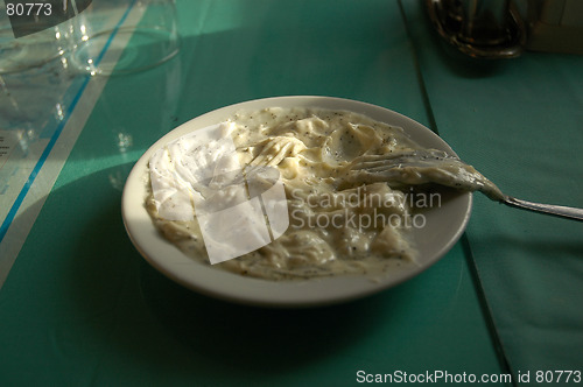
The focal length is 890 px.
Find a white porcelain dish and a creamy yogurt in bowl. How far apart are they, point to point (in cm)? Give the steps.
White porcelain dish: pixel (289, 291), depth ~ 39.9 cm
Creamy yogurt in bowl: pixel (295, 220), depth ~ 44.9 cm
Difference in the image plane ~ 3.1 cm
Depth difference = 44.9 - 39.9 = 5.0 cm
Straight-line distance = sqrt(difference in the image plane**2 + depth difference**2) = sqrt(3.1**2 + 5.0**2) = 5.9 cm
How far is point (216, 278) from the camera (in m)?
0.408
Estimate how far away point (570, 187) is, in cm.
50.6
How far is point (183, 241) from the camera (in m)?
0.431
